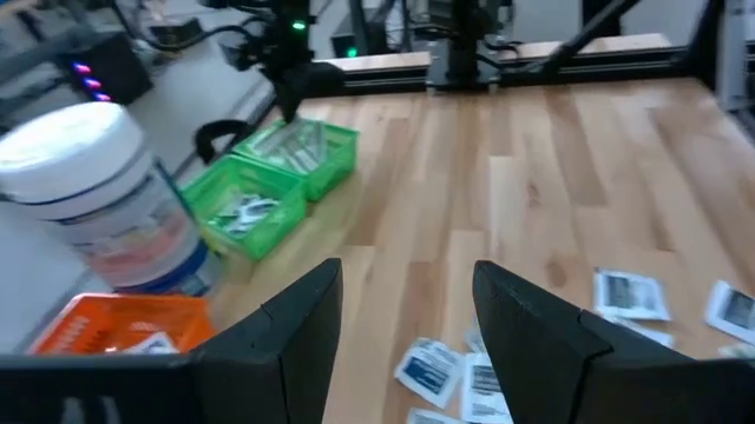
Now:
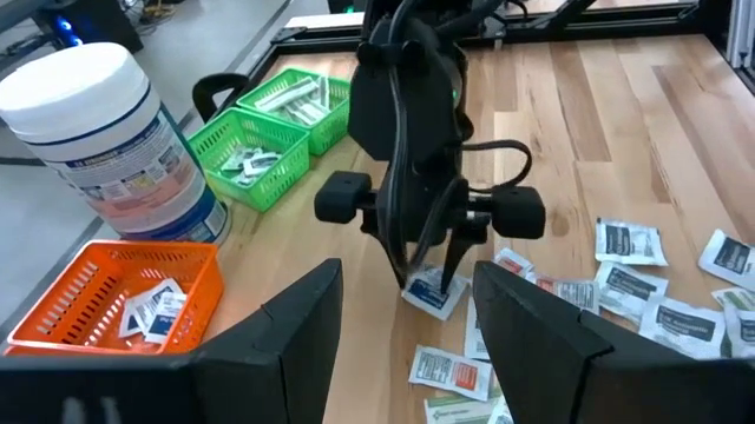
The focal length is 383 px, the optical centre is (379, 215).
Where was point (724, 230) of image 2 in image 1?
[728, 281]
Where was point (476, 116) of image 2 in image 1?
[471, 161]
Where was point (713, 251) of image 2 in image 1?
[717, 304]
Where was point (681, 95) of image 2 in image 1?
[676, 138]
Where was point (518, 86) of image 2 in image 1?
[513, 130]
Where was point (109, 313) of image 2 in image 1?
hidden
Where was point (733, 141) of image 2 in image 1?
[731, 186]
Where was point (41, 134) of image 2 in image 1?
[35, 194]
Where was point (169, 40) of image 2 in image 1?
[178, 81]
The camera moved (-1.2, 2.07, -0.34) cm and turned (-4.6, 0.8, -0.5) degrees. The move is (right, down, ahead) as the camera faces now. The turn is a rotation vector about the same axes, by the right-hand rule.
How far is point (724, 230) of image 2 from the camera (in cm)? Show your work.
Same point in image 1: (728, 281)
Lens distortion: small
With the camera's turn undone = (728, 281) rotated by (4.6, -0.8, 0.5) degrees = (714, 252)
Disparity in y = 252 - 230 = 22 px
Pixels from centre = 252 - 215 = 37 px
Depth = (focal length · move down - pixels from centre · move ahead) / disparity = (383 · 2.07 - 37 · (-0.34)) / 22 = (792.81 - (-12.58)) / 22 = 805.39 / 22 = 36.6 cm
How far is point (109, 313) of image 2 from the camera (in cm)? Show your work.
Same point in image 1: hidden, so can't triangulate
Estimated depth ≈ 38.9 cm
